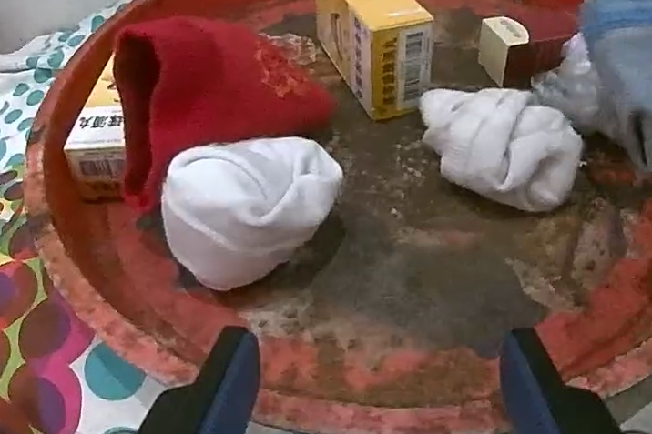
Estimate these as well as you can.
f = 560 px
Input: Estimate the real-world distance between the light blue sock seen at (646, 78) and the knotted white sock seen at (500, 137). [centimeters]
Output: approx. 6 cm
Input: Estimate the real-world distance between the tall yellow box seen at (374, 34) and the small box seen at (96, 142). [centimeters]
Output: approx. 13 cm
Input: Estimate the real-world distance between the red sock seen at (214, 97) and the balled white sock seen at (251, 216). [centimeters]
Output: approx. 5 cm
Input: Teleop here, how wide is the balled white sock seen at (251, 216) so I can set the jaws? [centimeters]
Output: approx. 6 cm
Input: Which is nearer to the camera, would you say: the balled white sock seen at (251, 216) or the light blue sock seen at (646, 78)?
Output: the balled white sock
